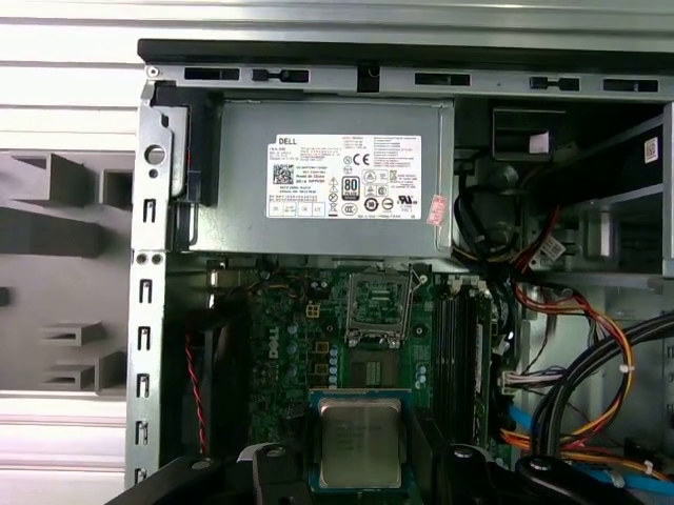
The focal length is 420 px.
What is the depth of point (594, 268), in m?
0.353
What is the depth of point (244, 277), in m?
0.347
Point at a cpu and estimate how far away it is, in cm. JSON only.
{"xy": [360, 443], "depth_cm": 15.0}
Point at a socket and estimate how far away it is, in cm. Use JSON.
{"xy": [378, 305], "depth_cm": 34.8}
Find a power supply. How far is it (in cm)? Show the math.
Position in the image: (337, 174)
Endpoints: (219, 174), (450, 180)
Size in the image = √((450 − 219)² + (180 − 174)²) = 231 px
Actual size ≈ 11.6 cm
Depth = focal length × actual size / size in the image = 420 × 11.6 / 231 = 21.1 cm
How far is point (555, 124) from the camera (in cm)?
21.1
